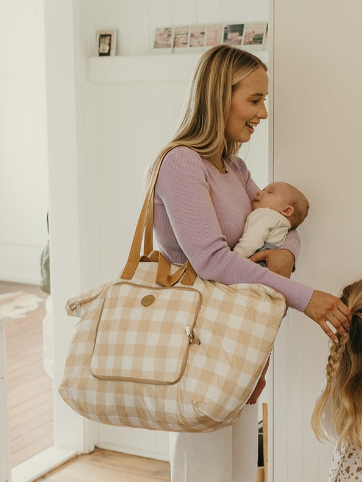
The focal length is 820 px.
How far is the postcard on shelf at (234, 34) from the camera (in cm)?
287.7
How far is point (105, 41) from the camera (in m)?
3.12
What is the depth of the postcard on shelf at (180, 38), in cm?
297.1
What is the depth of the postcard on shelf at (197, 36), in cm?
294.3
